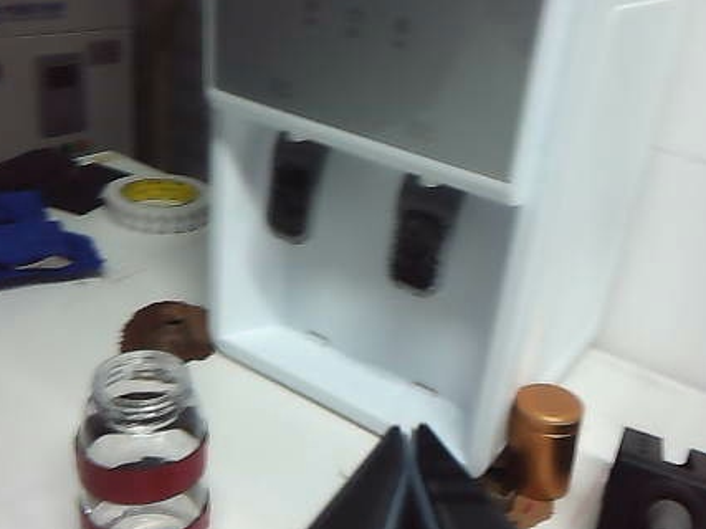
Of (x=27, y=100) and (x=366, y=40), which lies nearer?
(x=366, y=40)

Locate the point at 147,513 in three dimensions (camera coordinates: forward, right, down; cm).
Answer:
(37.9, -10.0, 12.2)

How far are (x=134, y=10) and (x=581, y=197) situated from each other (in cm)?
192.0

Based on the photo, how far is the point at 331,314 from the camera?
57.1cm

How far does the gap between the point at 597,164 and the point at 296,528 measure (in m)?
0.296

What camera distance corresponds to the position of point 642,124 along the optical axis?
0.553m

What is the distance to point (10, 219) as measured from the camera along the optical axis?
0.740 meters

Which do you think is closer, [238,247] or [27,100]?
[238,247]

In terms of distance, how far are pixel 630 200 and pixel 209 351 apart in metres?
0.364

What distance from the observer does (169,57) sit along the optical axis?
6.946 ft

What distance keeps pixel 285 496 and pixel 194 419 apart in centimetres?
12.1

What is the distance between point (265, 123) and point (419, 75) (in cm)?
11.5

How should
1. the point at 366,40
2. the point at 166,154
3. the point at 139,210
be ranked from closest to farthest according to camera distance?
the point at 366,40 < the point at 139,210 < the point at 166,154

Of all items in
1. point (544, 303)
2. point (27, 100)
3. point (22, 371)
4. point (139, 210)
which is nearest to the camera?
point (544, 303)

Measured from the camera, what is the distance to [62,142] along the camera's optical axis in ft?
6.278

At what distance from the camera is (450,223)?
45.9 centimetres

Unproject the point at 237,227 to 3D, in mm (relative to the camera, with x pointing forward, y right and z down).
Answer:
(553, -84, -27)

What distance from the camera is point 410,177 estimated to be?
0.459 m

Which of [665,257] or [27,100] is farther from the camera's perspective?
[27,100]

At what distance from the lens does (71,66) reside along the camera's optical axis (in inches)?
73.16

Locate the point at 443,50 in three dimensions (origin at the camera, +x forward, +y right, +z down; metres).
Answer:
(0.401, 0.049, -0.115)

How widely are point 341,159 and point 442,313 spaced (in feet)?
0.405

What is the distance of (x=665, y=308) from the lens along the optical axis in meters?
0.644
